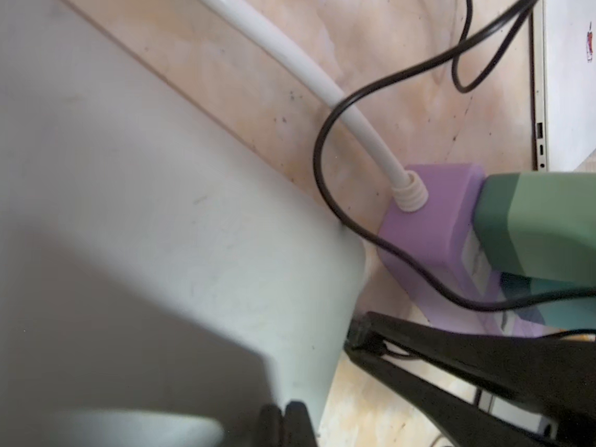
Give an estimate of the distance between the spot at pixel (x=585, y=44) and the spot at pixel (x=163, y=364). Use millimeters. The distance is about 471 millimeters.
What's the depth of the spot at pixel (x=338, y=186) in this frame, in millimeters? 138 millimeters from the camera.
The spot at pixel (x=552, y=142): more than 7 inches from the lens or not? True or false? true
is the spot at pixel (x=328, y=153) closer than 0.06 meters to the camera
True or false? false
